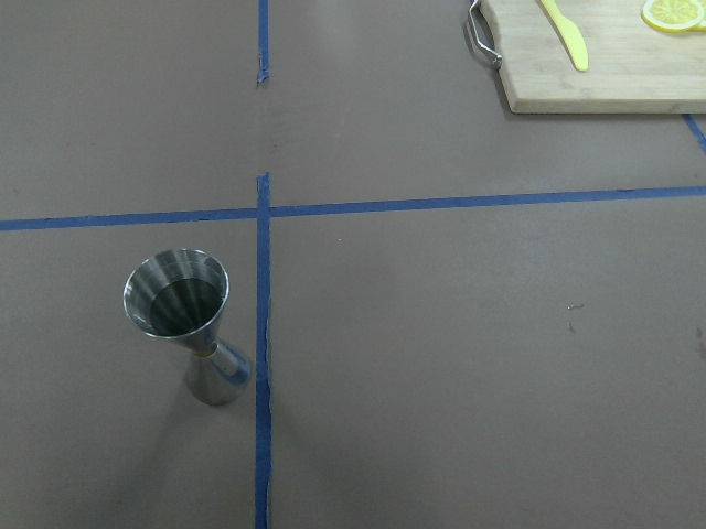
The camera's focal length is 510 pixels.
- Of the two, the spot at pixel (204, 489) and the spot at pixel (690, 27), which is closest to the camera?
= spot at pixel (204, 489)
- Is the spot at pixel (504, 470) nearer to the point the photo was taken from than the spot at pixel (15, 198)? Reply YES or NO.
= YES
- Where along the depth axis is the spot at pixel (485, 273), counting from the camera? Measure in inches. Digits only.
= 15.3
